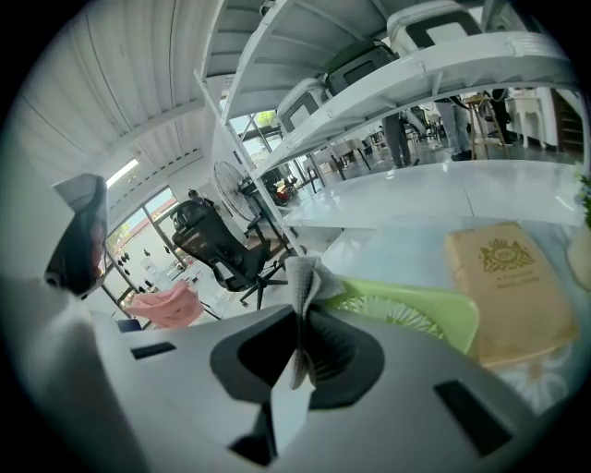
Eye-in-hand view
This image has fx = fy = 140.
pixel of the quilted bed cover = Not found
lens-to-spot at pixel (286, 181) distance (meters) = 4.273
